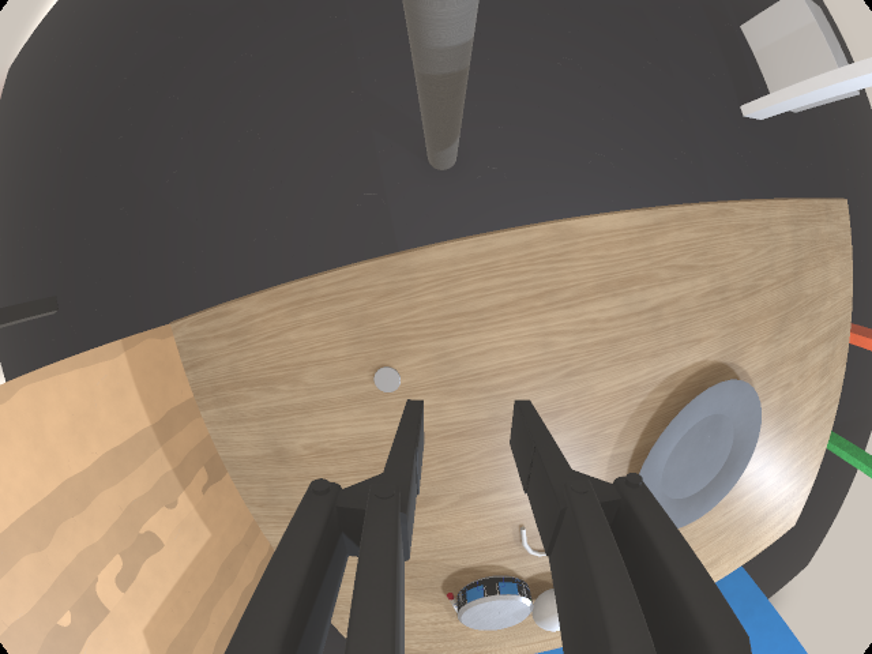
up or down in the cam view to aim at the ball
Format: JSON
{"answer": "down"}
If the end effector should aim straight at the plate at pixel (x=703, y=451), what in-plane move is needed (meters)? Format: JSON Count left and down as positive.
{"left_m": -0.27, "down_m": 0.13}
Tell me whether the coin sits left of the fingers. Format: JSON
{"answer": true}
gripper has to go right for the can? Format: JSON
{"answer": true}
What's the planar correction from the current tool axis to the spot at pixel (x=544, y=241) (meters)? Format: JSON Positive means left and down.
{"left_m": -0.06, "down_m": -0.07}
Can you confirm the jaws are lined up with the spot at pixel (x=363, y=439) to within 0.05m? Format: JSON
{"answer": false}
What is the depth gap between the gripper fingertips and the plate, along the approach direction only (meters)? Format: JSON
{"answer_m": 0.11}
